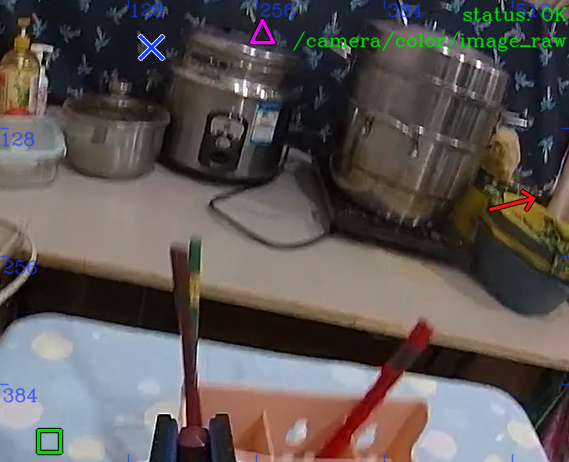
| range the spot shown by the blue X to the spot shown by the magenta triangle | 9.8 inches |
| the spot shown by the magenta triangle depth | 41.3 inches |
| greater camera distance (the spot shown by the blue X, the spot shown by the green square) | the spot shown by the blue X |
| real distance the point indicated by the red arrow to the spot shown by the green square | 42.7 inches |
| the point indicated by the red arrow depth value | 42.5 inches |
